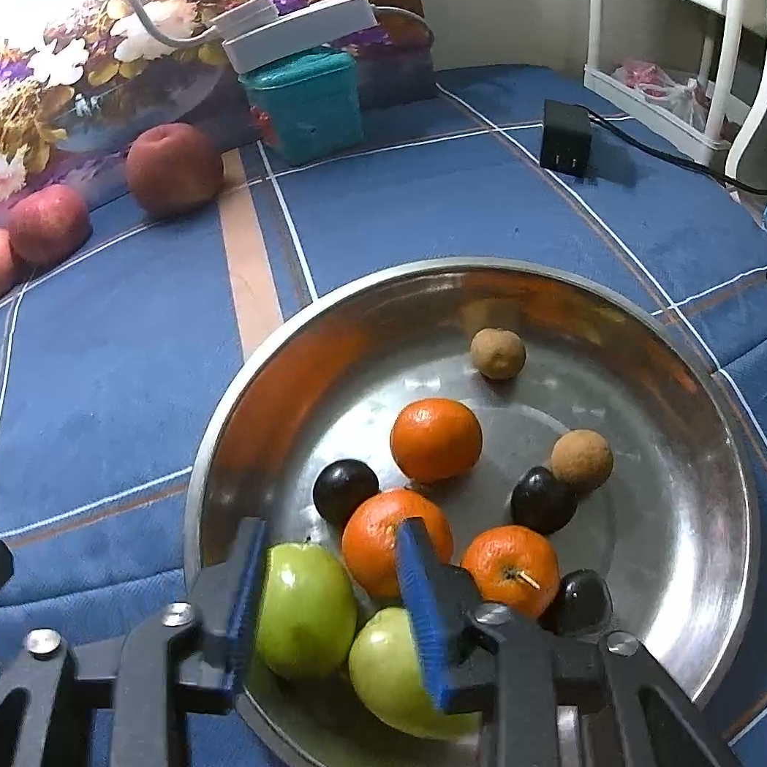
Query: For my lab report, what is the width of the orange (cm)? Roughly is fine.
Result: 4 cm
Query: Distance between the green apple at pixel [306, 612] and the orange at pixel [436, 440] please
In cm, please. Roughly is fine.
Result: 8 cm
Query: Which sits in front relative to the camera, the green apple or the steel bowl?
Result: the green apple
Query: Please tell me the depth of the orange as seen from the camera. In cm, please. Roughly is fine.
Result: 16 cm
